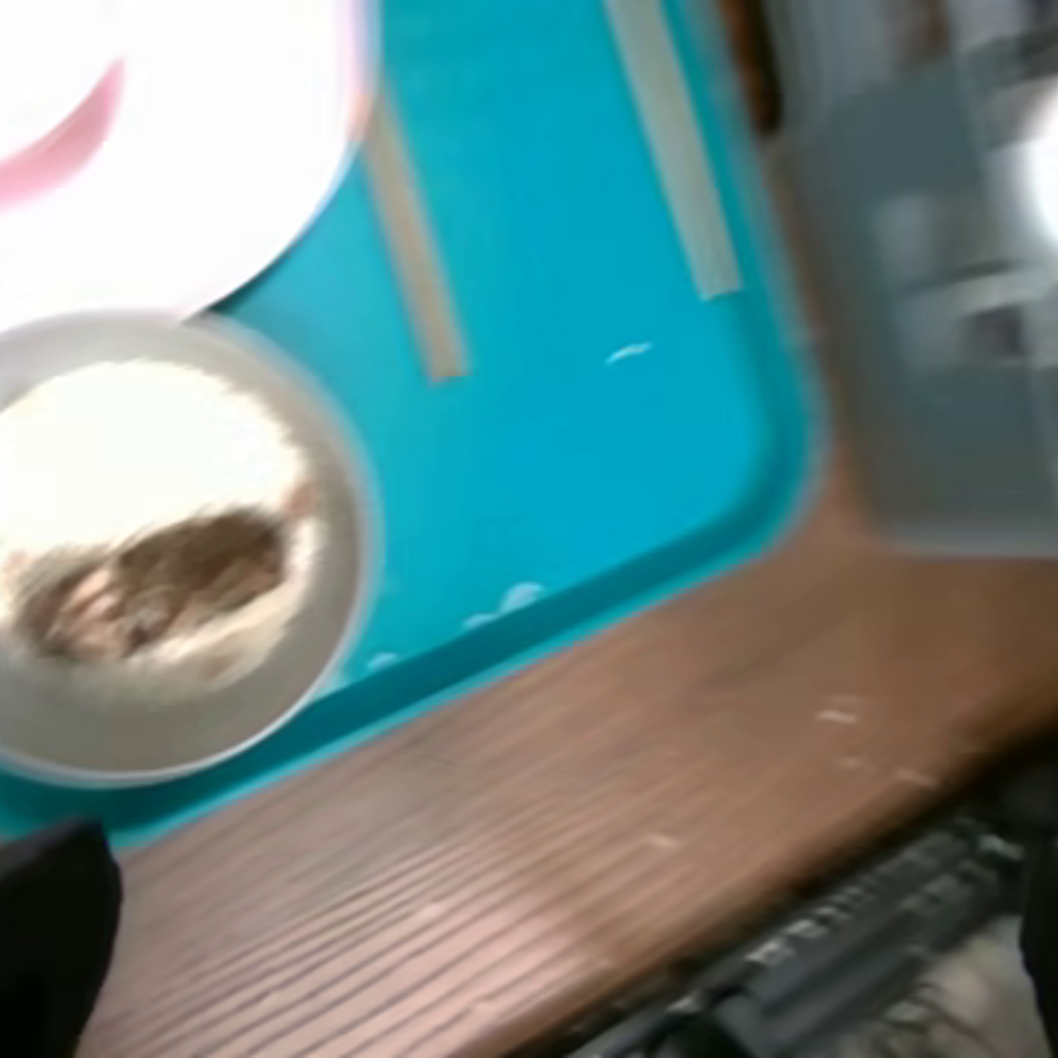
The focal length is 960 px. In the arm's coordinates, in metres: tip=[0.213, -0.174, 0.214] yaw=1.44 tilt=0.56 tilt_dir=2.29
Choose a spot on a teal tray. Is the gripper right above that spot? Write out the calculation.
Teal tray: pixel (595, 468)
Going straight down, the gripper lands at: (315, 621)
Gap right in the picture ≈ 0.100 m
Gap up in the picture ≈ 0.045 m
Picture right, in the arm's axes = (cos(yaw), sin(yaw)) = (cos(1.44), sin(1.44)) = (0.130, 0.991)
Picture up, in the arm's axes = (-sin(yaw), cos(yaw)) = (-0.991, 0.130)
Move = gap right · picture right + gap up · picture up = 0.100 · (0.130, 0.991) + 0.045 · (-0.991, 0.130) = (-0.032, 0.105) m
Target = tip + move = (0.213, -0.174) + (-0.032, 0.105) = (0.181, -0.069) m
Length of the move = √((-0.032)² + 0.105²) = 0.110 m
Lined up (within 0.02 m)? 0.110 ≥ 0.02, so no
